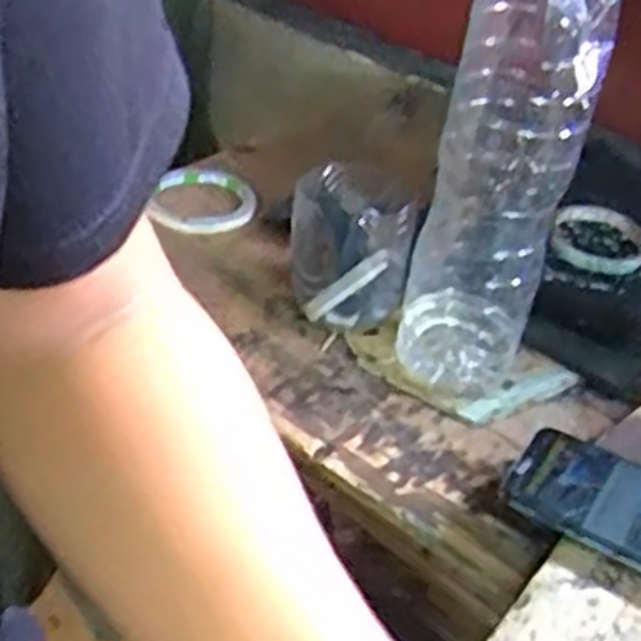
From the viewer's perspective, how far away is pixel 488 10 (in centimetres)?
57.1

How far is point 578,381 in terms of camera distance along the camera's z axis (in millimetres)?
694

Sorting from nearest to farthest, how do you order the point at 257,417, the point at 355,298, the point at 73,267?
the point at 73,267, the point at 257,417, the point at 355,298

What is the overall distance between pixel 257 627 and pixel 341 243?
394 mm

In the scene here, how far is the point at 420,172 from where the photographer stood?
41.75 inches

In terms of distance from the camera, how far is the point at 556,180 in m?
0.577

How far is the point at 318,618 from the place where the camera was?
312 millimetres

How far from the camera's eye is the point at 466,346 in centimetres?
67.4

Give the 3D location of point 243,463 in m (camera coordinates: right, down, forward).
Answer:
(-0.027, 0.050, 0.323)

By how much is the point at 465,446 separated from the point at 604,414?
12.1 cm

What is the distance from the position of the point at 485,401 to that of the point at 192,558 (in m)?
0.386

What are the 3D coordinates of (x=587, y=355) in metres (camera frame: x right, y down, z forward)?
(0.204, 0.027, 0.716)

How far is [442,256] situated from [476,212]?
0.048 metres

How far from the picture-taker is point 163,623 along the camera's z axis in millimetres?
318

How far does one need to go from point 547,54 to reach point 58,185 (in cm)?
34.2

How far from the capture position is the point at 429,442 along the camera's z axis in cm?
63.0

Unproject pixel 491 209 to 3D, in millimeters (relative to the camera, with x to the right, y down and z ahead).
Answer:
(109, -70, 599)

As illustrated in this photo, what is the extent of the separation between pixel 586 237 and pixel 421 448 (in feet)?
0.922

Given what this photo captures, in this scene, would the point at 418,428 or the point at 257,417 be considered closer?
the point at 257,417

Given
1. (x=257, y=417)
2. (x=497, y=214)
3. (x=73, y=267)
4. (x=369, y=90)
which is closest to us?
(x=73, y=267)

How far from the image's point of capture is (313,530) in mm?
338

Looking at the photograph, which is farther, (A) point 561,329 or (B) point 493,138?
(A) point 561,329

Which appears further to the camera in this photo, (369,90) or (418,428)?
(369,90)
